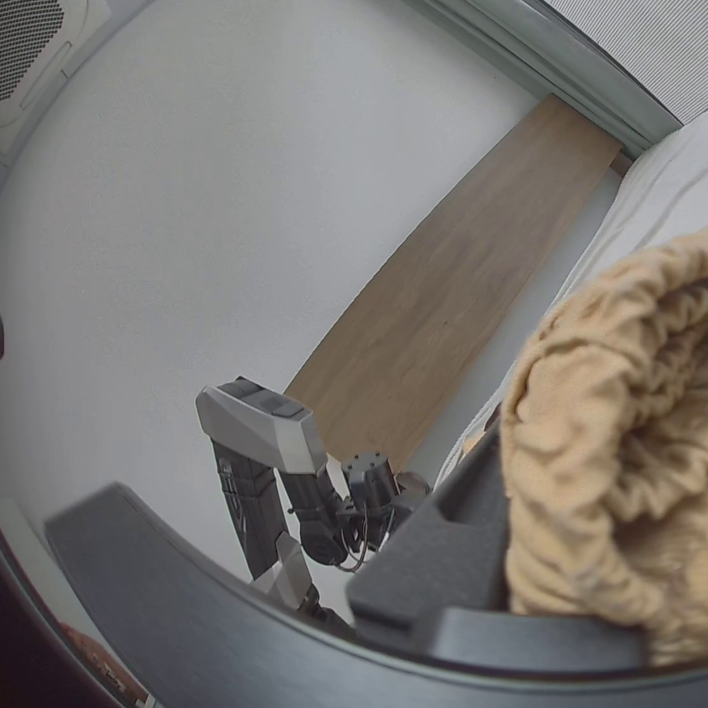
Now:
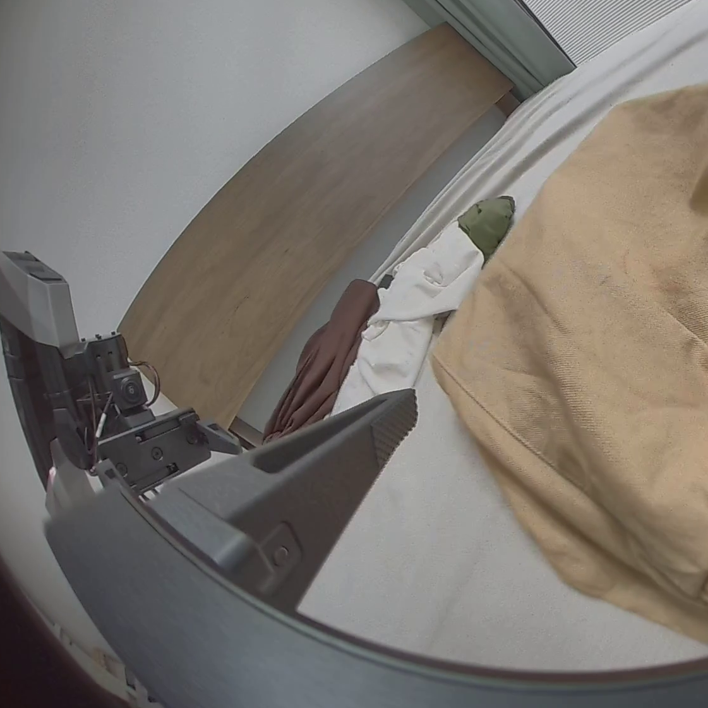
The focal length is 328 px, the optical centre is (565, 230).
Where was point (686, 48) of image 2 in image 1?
out of view
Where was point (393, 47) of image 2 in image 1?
[511, 124]
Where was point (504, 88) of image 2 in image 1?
[615, 148]
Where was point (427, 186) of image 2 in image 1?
[562, 251]
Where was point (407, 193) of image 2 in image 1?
[546, 260]
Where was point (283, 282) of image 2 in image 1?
[446, 350]
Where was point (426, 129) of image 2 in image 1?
[555, 199]
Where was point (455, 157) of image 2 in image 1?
[582, 221]
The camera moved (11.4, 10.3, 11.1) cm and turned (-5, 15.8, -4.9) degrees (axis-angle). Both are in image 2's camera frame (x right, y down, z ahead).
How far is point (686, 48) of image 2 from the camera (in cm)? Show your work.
Match in image 1: out of view, so can't triangulate
Depth by eye ≈ 39.6 cm
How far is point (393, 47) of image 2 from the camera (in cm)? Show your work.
Match in image 1: (511, 124)
Lens distortion: too large to triangulate
Depth by eye ≈ 102.6 cm
